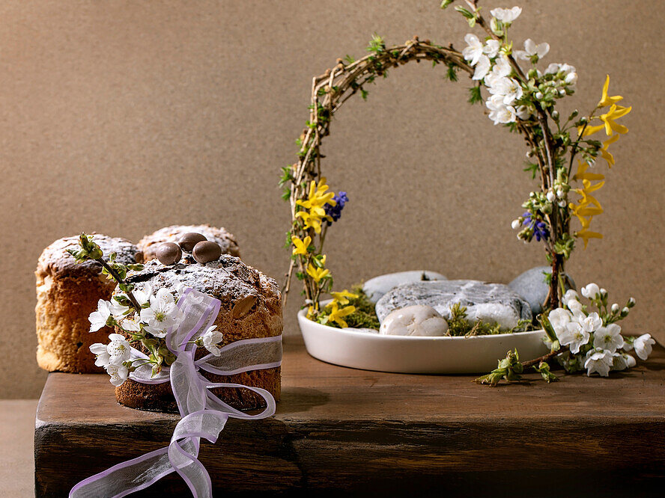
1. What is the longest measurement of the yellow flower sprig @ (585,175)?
approx. 138mm
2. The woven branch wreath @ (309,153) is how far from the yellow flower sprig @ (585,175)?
approx. 230mm
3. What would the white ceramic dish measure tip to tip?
approx. 190mm
